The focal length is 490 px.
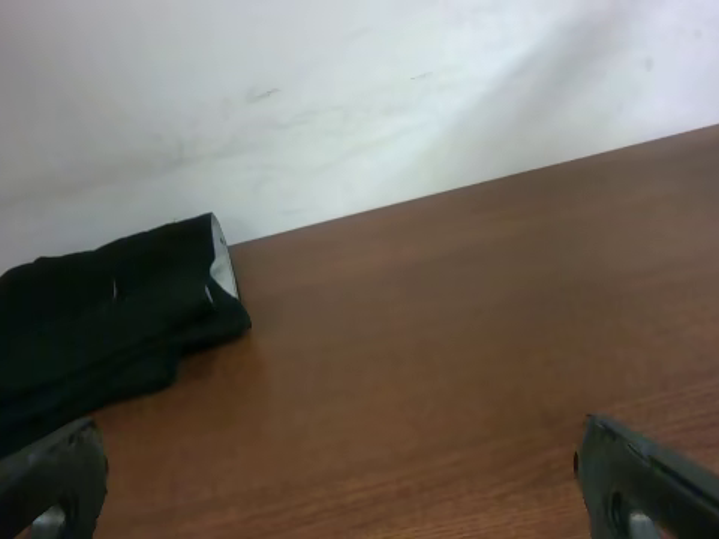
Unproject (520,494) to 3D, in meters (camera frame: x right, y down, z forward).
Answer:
(0.086, 0.120, 0.260)

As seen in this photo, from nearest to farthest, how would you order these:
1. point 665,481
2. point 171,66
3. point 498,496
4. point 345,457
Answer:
1. point 665,481
2. point 498,496
3. point 345,457
4. point 171,66

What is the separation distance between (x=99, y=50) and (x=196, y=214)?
0.207m

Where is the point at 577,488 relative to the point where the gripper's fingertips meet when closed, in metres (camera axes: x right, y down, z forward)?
(0.118, 0.081, 0.161)

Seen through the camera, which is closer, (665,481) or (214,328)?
(665,481)

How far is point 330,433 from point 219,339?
0.508 ft

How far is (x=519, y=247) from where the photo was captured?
1.557ft

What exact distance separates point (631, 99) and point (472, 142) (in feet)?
0.652

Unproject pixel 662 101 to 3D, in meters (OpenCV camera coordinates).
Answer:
(0.372, -0.207, 0.603)

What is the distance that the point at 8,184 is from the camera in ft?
1.858

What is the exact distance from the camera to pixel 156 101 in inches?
21.35

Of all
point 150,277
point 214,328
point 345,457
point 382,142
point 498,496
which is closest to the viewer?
point 498,496

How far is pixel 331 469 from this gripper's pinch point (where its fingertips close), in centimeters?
22.4

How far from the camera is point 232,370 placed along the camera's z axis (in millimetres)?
406

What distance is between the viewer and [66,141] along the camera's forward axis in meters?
0.551

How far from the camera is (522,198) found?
0.563 m

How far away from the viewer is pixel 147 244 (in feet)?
1.765

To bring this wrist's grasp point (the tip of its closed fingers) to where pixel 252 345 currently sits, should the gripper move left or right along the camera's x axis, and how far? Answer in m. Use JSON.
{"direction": "left", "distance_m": 0.092}

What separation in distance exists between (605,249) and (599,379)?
0.167 meters

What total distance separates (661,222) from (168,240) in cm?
49.9

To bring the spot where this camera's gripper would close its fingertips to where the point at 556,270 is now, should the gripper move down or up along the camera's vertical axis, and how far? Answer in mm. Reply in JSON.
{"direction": "up", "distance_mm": 33}

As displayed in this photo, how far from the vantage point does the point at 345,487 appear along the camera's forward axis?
0.286 metres

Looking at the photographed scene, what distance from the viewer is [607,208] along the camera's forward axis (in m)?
0.499

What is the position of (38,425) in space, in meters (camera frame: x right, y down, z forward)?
(-0.258, 0.125, 0.378)

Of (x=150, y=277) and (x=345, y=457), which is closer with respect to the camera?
(x=345, y=457)

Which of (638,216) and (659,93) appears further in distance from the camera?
(659,93)

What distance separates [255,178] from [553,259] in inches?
13.99
